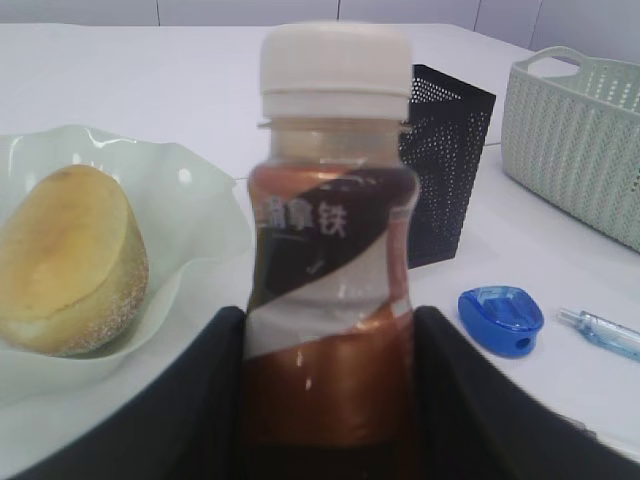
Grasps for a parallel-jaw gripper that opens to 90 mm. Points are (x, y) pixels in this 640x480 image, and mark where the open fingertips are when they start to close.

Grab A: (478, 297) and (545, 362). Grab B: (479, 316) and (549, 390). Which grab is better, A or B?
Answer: A

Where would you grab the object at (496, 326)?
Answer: [[434, 305], [554, 355]]

